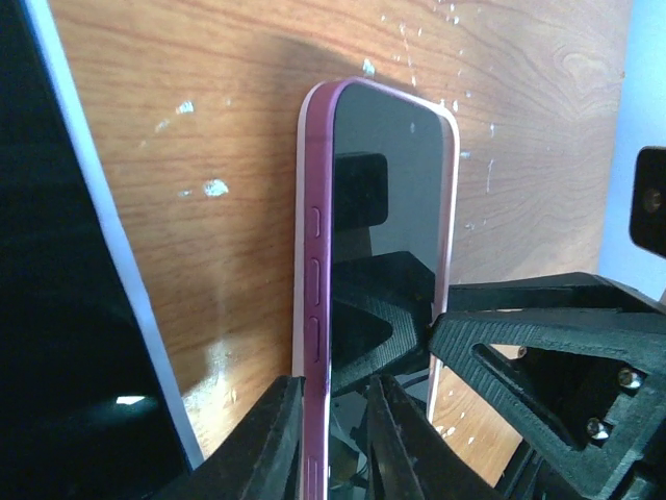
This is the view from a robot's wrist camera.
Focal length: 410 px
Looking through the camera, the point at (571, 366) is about 162 mm away.
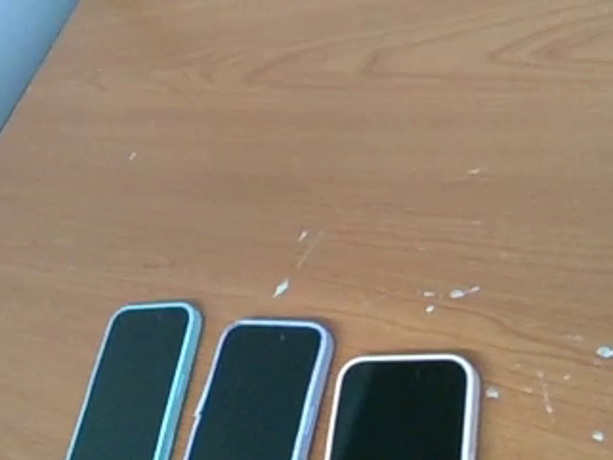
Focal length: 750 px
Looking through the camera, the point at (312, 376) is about 414 mm away.
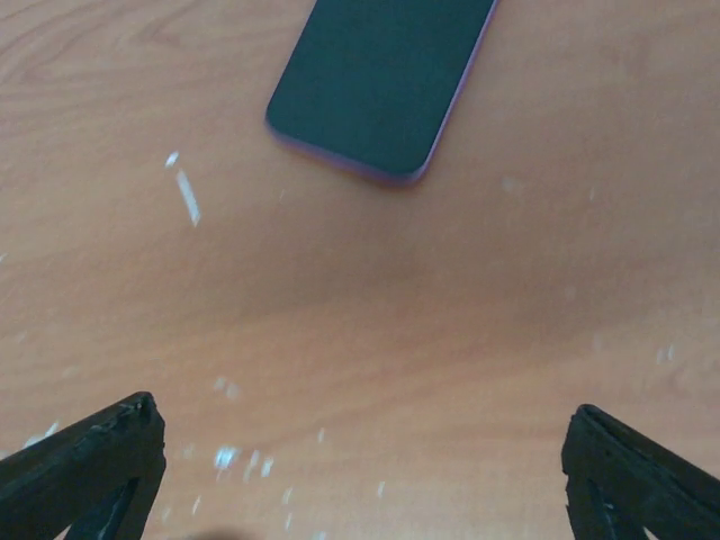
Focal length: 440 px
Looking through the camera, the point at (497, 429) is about 159 mm away.
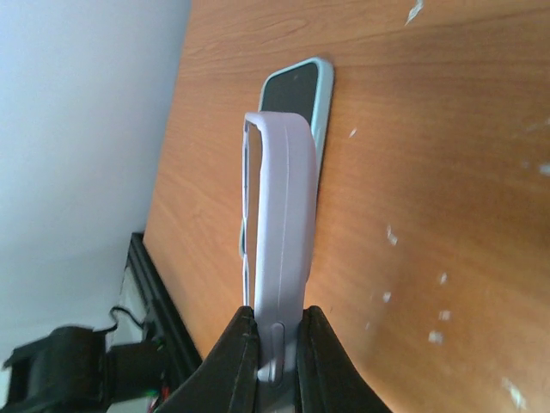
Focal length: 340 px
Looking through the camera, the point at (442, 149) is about 158 mm away.
